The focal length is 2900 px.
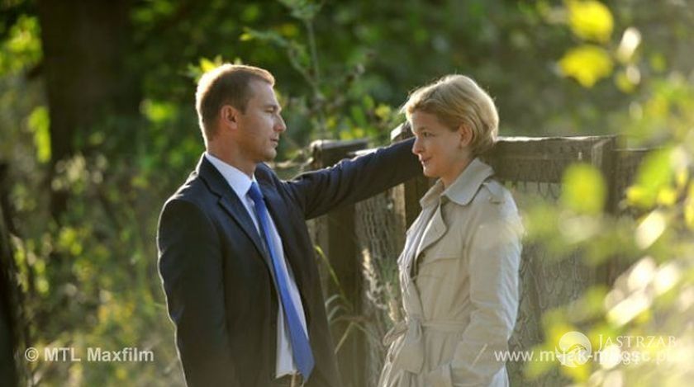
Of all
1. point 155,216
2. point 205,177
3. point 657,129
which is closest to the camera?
point 657,129

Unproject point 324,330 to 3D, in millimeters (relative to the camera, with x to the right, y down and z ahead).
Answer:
(-71, 430, 9094)

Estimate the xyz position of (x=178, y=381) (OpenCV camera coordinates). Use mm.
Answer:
(-910, 1020, 15695)

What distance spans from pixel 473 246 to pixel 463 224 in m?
0.15

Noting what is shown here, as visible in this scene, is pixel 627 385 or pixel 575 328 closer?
pixel 627 385

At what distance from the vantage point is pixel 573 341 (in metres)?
3.58

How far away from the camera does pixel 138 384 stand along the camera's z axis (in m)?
17.3

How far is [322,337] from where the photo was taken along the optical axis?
29.8 ft

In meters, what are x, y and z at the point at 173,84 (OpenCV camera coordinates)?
(-1.87, -1.17, 31.20)

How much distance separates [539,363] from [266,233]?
534cm

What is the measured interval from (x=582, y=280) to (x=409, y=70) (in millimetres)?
20924

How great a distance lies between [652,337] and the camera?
3.89 m

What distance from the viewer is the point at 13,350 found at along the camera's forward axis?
23.5 feet

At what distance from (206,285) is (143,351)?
8.35 m

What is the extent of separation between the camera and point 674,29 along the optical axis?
14.4 meters

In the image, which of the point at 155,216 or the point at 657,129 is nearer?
the point at 657,129

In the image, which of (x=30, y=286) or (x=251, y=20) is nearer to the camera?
(x=30, y=286)

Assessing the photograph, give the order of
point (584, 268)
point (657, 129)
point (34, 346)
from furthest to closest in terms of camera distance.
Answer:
point (34, 346), point (584, 268), point (657, 129)

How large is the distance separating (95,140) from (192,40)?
3942mm

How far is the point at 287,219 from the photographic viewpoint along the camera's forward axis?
909 centimetres

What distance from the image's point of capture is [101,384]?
17828 millimetres

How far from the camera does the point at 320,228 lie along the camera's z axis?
1170 cm

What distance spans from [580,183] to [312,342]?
19.5ft
